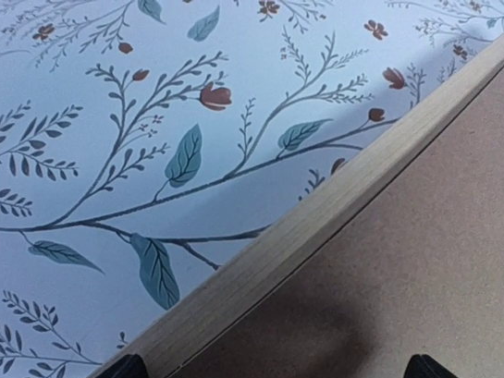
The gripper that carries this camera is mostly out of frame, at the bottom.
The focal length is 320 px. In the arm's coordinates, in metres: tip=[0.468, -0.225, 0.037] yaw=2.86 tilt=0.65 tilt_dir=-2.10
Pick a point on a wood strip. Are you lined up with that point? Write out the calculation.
Wood strip: pixel (239, 286)
Going straight down, the gripper lands at: (270, 367)
Error right in the picture ≈ -0.011 m
Error up in the picture ≈ 0.029 m
Picture right, in the arm's axes = (cos(yaw), sin(yaw)) = (cos(2.86), sin(2.86)) = (-0.961, 0.278)
Picture up, in the arm's axes = (-sin(yaw), cos(yaw)) = (-0.278, -0.961)
Move = error right × picture right + error up × picture up = -0.011 × (-0.961, 0.278) + 0.029 × (-0.278, -0.961) = (0.003, -0.031) m
Target = tip + move = (0.468, -0.225) + (0.003, -0.031) = (0.471, -0.256) m
Length of the move = √(0.003² + (-0.031)²) = 0.031 m
Lined up (within 0.02 m)? 0.031 ≥ 0.02, so no
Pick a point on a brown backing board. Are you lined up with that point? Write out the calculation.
Brown backing board: pixel (451, 268)
Going straight down, the gripper lands at: (270, 367)
Error right in the picture ≈ 0.079 m
Error up in the picture ≈ 0.033 m
Picture right, in the arm's axes = (cos(yaw), sin(yaw)) = (cos(2.86), sin(2.86)) = (-0.961, 0.278)
Picture up, in the arm's axes = (-sin(yaw), cos(yaw)) = (-0.278, -0.961)
Move = error right × picture right + error up × picture up = 0.079 × (-0.961, 0.278) + 0.033 × (-0.278, -0.961) = (-0.085, -0.010) m
Target = tip + move = (0.468, -0.225) + (-0.085, -0.010) = (0.383, -0.235) m
Length of the move = √((-0.085)² + (-0.010)²) = 0.086 m
Lined up (within 0.02 m)? 0.086 ≥ 0.02, so no
